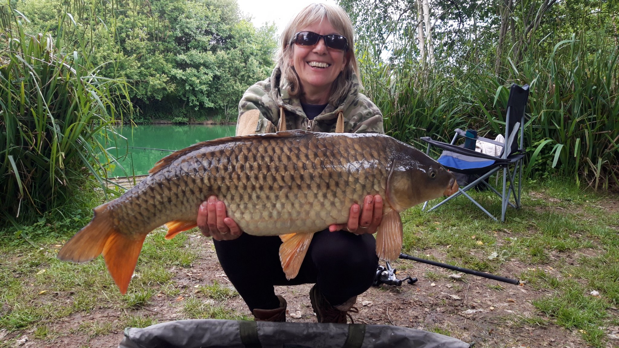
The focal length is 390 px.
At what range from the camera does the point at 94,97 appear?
8.40 feet

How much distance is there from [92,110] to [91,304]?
1.51 metres

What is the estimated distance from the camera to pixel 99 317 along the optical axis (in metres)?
1.59

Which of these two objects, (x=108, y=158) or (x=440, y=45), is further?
(x=440, y=45)

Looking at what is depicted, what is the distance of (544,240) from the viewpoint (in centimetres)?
249

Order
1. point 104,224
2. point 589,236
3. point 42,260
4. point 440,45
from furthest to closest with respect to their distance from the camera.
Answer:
point 440,45 > point 589,236 > point 42,260 > point 104,224

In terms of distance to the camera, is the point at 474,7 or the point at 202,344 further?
the point at 474,7

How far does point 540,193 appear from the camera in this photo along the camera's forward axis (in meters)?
3.71

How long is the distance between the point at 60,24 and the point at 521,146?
11.8 ft

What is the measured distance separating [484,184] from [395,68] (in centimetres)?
184

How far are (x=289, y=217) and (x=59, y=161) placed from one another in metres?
2.12

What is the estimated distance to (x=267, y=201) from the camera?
109 centimetres

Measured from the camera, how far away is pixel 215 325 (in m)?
1.23

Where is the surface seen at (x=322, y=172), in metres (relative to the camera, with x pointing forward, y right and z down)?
(1.08, 0.04, -0.01)

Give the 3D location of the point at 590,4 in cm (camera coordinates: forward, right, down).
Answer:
(520, 376, -227)

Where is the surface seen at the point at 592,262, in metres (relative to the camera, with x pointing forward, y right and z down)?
(2.18, 1.59, 0.50)

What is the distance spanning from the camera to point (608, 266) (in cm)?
210

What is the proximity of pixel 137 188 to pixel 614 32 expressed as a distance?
4868 mm

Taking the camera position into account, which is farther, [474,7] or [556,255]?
[474,7]

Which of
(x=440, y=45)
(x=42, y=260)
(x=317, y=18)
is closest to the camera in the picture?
(x=317, y=18)

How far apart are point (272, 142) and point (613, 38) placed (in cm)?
448

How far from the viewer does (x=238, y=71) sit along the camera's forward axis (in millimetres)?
24000

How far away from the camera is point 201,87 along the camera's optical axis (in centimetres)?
2138
